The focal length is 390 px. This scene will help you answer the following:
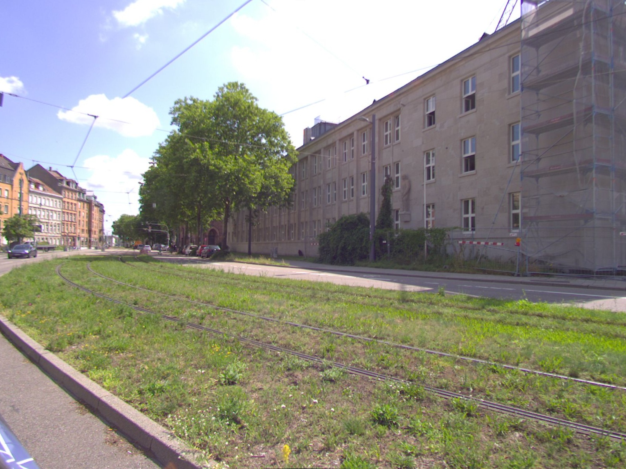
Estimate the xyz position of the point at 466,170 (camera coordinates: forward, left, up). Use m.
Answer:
(23.81, -9.23, 3.77)

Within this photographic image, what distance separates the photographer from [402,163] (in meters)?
28.3

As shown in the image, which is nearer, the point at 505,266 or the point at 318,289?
the point at 318,289

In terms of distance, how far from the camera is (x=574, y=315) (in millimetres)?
8094

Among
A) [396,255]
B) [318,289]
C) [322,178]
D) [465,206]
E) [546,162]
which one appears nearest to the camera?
[318,289]

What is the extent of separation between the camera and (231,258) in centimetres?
3366

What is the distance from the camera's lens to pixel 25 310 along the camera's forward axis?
25.0ft

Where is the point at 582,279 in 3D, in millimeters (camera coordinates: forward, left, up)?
(15049, -10188, -1665)

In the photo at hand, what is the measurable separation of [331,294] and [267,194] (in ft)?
85.4

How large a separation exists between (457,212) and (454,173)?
232 centimetres

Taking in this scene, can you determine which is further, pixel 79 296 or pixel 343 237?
pixel 343 237

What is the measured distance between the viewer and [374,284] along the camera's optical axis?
14.7 meters

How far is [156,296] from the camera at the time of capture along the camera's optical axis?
33.7ft

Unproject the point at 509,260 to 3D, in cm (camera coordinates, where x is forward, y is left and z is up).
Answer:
(2027, -1007, -129)

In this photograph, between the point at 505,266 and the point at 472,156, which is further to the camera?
the point at 472,156

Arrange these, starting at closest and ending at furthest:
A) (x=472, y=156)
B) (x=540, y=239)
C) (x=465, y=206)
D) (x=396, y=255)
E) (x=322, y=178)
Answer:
(x=540, y=239), (x=396, y=255), (x=465, y=206), (x=472, y=156), (x=322, y=178)

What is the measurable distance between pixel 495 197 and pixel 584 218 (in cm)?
544

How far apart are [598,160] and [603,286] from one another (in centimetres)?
511

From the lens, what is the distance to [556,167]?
54.4 ft

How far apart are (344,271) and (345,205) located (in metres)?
16.5

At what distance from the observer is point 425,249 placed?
22.3 meters

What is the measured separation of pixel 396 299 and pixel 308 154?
34.6 metres

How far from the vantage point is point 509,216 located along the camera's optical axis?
67.0 feet
